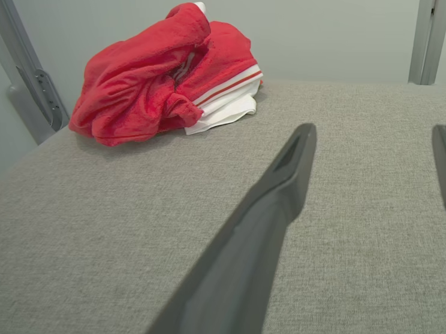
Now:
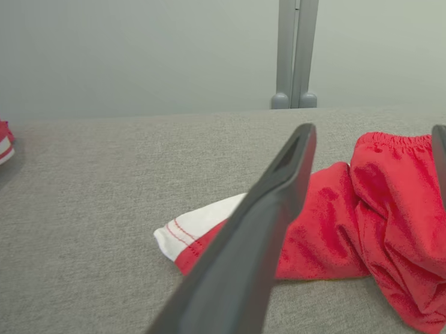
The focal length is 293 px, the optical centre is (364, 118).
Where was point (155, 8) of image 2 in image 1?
[327, 10]
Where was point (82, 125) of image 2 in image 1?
[296, 80]
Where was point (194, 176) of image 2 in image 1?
[373, 112]
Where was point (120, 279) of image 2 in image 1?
[342, 154]
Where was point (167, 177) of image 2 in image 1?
[356, 110]
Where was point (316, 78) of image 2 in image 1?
[442, 70]
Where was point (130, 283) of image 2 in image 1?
[348, 156]
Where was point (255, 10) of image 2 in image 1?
[398, 10]
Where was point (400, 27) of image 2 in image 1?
out of view
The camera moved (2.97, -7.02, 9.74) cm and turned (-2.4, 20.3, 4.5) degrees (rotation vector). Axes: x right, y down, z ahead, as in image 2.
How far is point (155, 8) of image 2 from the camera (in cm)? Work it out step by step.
Same point in image 1: (327, 10)
Lens distortion: too large to triangulate
Estimated depth ≈ 50.4 cm
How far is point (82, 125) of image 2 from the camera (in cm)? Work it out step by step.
Same point in image 1: (296, 80)
Lens distortion: too large to triangulate
Estimated depth ≈ 29.2 cm
